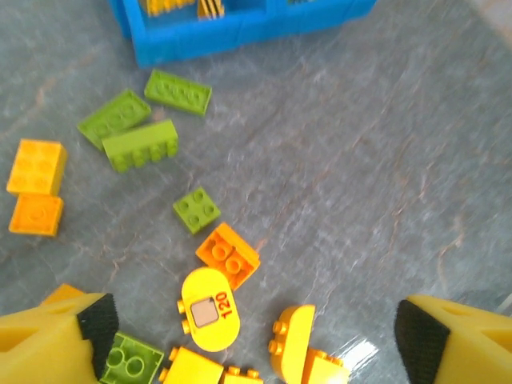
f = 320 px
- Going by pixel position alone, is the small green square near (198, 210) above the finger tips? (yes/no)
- Yes.
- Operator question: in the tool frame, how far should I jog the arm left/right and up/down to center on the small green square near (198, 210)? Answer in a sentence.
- It's 5.3 centimeters left and 6.5 centimeters down in the gripper's frame.
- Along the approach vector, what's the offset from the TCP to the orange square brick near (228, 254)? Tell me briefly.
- The orange square brick near (228, 254) is 15.1 centimeters ahead.
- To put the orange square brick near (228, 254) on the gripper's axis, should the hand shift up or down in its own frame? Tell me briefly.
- Go down.
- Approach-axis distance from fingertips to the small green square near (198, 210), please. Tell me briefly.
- 17.8 centimeters along the approach axis.
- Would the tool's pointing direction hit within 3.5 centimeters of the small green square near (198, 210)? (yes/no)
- No.
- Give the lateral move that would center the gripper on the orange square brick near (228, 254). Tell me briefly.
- About 2.4 centimeters left, I think.
